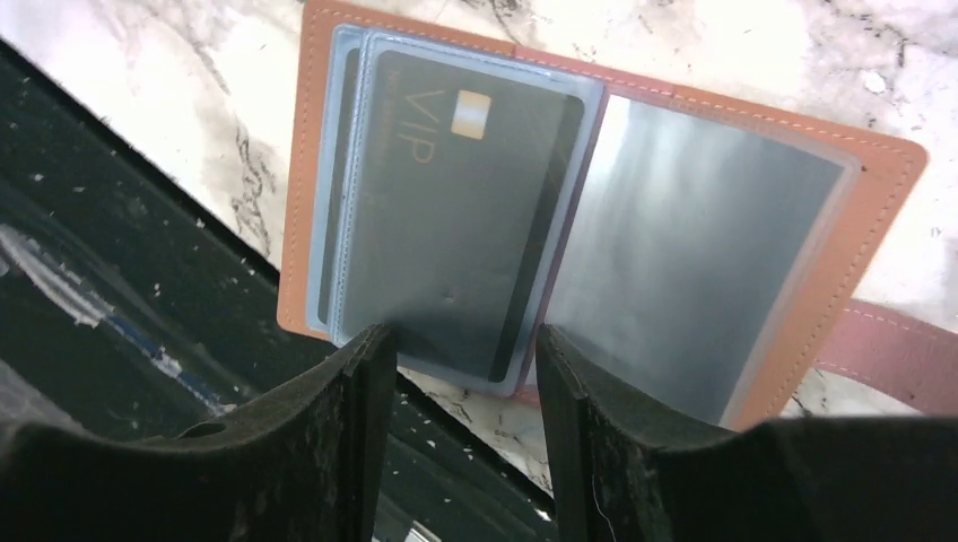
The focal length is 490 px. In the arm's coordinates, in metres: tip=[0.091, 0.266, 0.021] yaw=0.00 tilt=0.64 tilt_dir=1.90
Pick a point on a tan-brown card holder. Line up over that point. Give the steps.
Tan-brown card holder: at (893, 158)
Going straight down, the gripper lands at: (469, 330)
Error right in the picture ≈ 0.106 m
Error up in the picture ≈ 0.053 m
Picture right, in the arm's axes = (cos(yaw), sin(yaw)) = (cos(0.00), sin(0.00)) = (1.000, 0.000)
Picture up, in the arm's axes = (-sin(yaw), cos(yaw)) = (0.000, 1.000)
Move = error right · picture right + error up · picture up = 0.106 · (1.000, 0.000) + 0.053 · (0.000, 1.000) = (0.106, 0.053) m
Target = tip + move = (0.091, 0.266) + (0.106, 0.053) = (0.197, 0.319) m
Distance to move = √(0.106² + 0.053²) = 0.119 m
Lined up before moving (within 0.02 m)? 0.119 ≥ 0.02, so no
